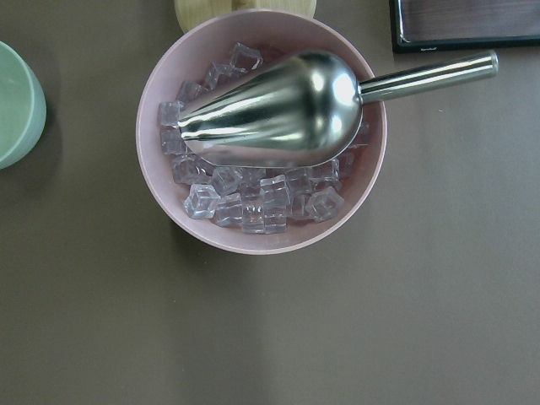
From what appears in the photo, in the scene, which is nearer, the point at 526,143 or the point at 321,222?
the point at 321,222

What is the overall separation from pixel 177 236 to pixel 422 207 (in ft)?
0.832

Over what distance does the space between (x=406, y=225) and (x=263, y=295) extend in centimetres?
16.2

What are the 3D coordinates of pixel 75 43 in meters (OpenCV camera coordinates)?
(-0.214, -0.173, 0.427)

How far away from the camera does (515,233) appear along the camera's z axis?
394 mm

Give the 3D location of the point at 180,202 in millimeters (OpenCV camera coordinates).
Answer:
(-79, 1, 342)

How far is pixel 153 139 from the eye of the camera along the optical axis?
33.6 cm

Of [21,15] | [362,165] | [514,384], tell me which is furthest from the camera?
[21,15]

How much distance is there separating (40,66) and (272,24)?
27.0 centimetres

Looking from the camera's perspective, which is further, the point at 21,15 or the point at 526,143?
the point at 21,15

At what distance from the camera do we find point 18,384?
398mm

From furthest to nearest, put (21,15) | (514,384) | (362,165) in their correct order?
(21,15), (514,384), (362,165)

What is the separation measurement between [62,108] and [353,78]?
313 millimetres

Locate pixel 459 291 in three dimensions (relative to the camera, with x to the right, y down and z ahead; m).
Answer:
(0.189, 0.091, 0.391)

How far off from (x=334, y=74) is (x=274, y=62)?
51 millimetres

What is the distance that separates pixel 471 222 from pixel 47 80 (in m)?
0.473

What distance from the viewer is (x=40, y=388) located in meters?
0.397

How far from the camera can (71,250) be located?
1.338ft

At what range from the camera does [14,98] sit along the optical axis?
1.354 feet

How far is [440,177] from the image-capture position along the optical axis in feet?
1.316

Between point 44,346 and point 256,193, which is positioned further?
point 44,346

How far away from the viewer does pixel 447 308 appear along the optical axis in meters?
0.390

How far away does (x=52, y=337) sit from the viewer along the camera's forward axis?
0.401 m
